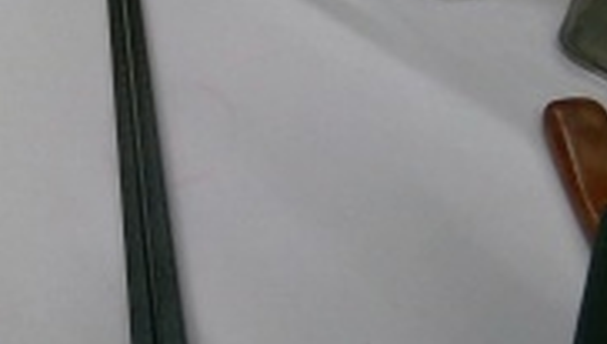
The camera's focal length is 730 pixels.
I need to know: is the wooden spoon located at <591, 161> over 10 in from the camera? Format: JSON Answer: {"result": false}
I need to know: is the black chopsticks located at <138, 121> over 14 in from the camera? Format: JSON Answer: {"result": false}
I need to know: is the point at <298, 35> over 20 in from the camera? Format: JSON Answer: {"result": false}
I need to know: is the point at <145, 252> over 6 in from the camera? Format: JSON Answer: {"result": true}
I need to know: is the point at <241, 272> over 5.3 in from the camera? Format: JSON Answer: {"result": true}
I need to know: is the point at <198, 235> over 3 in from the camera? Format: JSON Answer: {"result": true}
